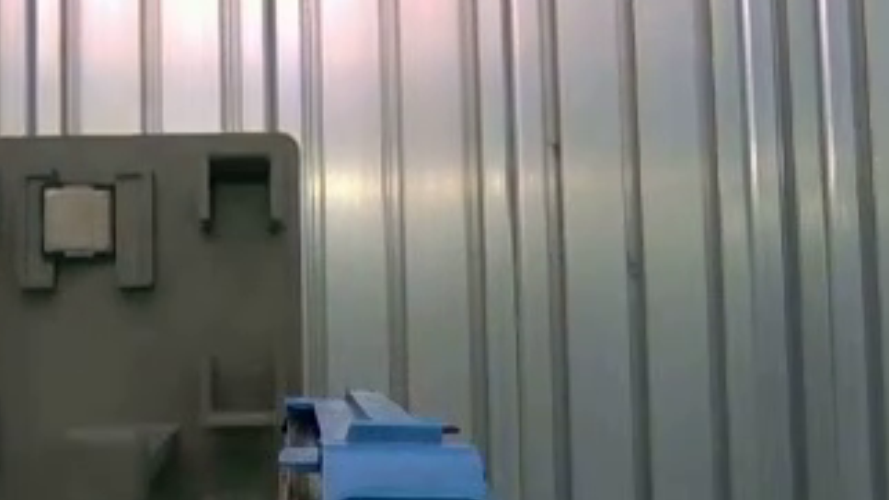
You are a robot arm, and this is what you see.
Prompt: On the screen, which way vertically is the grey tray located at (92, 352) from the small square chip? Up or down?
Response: Down

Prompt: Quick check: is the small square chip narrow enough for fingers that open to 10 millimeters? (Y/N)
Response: N

